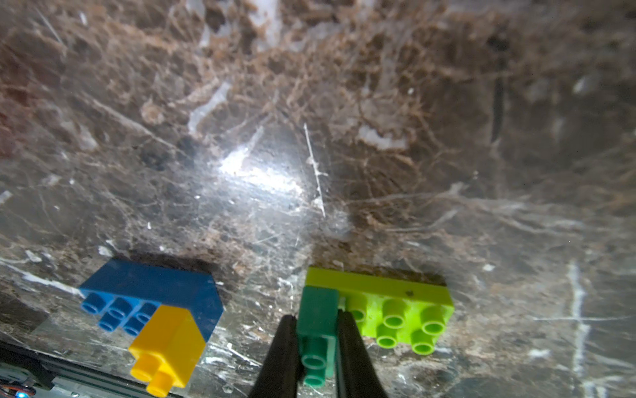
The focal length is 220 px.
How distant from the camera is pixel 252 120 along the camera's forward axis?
0.245 feet

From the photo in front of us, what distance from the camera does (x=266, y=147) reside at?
0.08 metres

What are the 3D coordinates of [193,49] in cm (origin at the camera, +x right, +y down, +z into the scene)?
(-3.7, -4.1, 6.6)

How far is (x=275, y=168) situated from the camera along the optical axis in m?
0.08

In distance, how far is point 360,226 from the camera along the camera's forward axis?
0.09 meters

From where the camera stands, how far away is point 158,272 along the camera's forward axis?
122mm

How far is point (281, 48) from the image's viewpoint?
0.206 ft

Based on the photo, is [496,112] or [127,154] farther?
[127,154]

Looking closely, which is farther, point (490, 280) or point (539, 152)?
point (490, 280)

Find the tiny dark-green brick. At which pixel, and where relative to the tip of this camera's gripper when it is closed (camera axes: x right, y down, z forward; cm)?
(315,331), offset (-0.1, -0.5, -1.3)

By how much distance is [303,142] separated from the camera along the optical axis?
76 mm

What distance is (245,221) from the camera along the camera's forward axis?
98mm

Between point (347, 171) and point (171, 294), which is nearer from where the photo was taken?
point (347, 171)

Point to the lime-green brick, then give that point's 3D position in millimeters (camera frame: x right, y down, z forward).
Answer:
[395,299], at (33, 40, 94)

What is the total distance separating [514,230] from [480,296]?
35 millimetres

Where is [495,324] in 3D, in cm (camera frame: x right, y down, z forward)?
(8.7, 5.8, 10.8)

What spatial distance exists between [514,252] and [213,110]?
12.1 cm

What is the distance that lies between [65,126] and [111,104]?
27 mm

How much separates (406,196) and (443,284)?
48 millimetres
